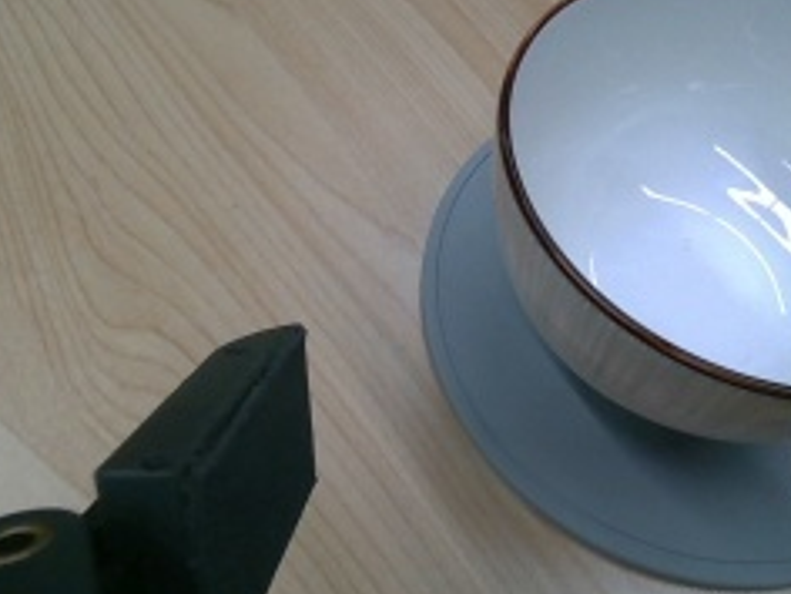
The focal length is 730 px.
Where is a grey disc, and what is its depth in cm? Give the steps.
Location: (685, 505)
Opposite edges: (429, 243), (770, 585)
Apparent size = √((770 − 429)² + (585 − 243)²) = 483 px
Physical size ≈ 12.5 cm
Distance = focal length × physical size ÷ apparent size = 730 × 12.5 ÷ 483 = 18.9 cm
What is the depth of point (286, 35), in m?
0.244
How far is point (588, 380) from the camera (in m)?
0.151
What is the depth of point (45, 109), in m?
0.215
